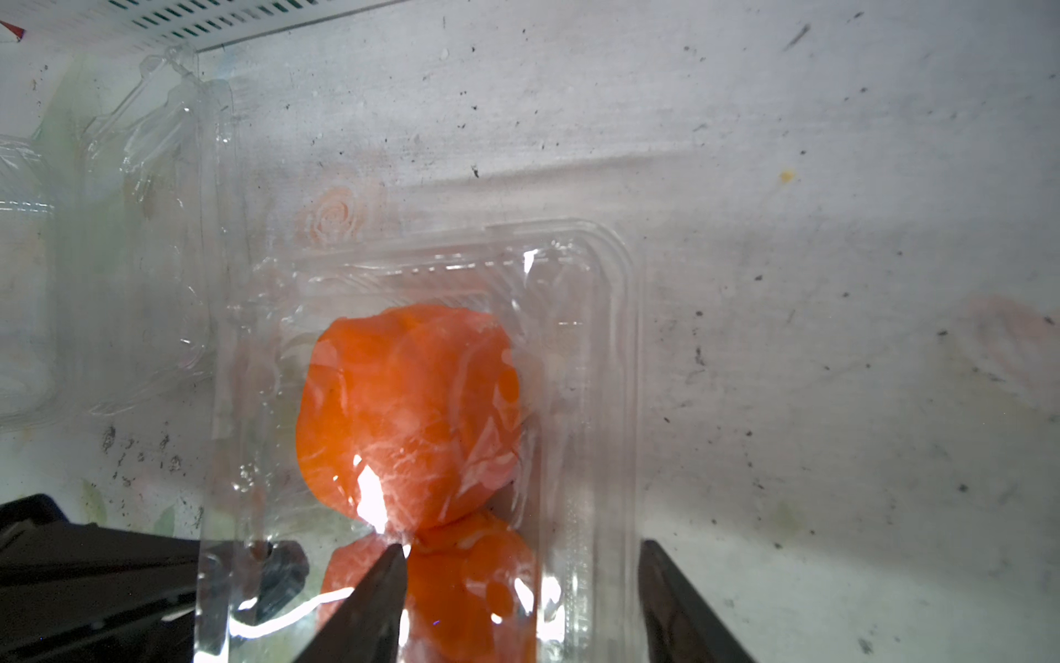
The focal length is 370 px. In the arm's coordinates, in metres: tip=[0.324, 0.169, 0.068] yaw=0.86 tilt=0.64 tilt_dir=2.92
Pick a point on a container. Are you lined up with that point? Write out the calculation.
Container: at (579, 514)
Going straight down, the gripper lands at: (572, 491)
Gap right in the picture: about 0.003 m
Gap up in the picture: about -0.009 m
Picture right, in the arm's axes = (cos(yaw), sin(yaw)) = (cos(0.86), sin(0.86)) = (0.652, 0.758)
Picture up, in the arm's axes = (-sin(yaw), cos(yaw)) = (-0.758, 0.652)
Move = gap right * picture right + gap up * picture up = 0.003 * (0.652, 0.758) + (-0.009) * (-0.758, 0.652) = (0.009, -0.004) m
Goal = tip + move = (0.324, 0.169) + (0.009, -0.004) = (0.333, 0.165) m
Distance to move = sqrt(0.009^2 + (-0.004)^2) = 0.010 m
Lined up (within 0.02 m)? 0.010 < 0.02, so yes
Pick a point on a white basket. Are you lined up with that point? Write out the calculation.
White basket: at (108, 26)
Going straight down, the gripper lands at: (572, 491)
Gap right in the picture: about -0.280 m
Gap up in the picture: about 0.245 m
Picture right, in the arm's axes = (cos(yaw), sin(yaw)) = (cos(0.86), sin(0.86)) = (0.652, 0.758)
Picture up, in the arm's axes = (-sin(yaw), cos(yaw)) = (-0.758, 0.652)
Move = gap right * picture right + gap up * picture up = -0.280 * (0.652, 0.758) + 0.245 * (-0.758, 0.652) = (-0.368, -0.053) m
Goal = tip + move = (0.324, 0.169) + (-0.368, -0.053) = (-0.044, 0.116) m
Distance to move = sqrt((-0.368)^2 + (-0.053)^2) = 0.372 m
Lined up (within 0.02 m)? 0.372 >= 0.02, so no
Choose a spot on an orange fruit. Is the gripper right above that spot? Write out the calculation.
Orange fruit: at (410, 394)
Going straight down, the gripper lands at: (572, 491)
Gap right in the picture: about -0.038 m
Gap up in the picture: about 0.037 m
Picture right, in the arm's axes = (cos(yaw), sin(yaw)) = (cos(0.86), sin(0.86)) = (0.652, 0.758)
Picture up, in the arm's axes = (-sin(yaw), cos(yaw)) = (-0.758, 0.652)
Move = gap right * picture right + gap up * picture up = -0.038 * (0.652, 0.758) + 0.037 * (-0.758, 0.652) = (-0.053, -0.005) m
Goal = tip + move = (0.324, 0.169) + (-0.053, -0.005) = (0.271, 0.164) m
Distance to move = sqrt((-0.053)^2 + (-0.005)^2) = 0.053 m
Lined up (within 0.02 m)? 0.053 >= 0.02, so no
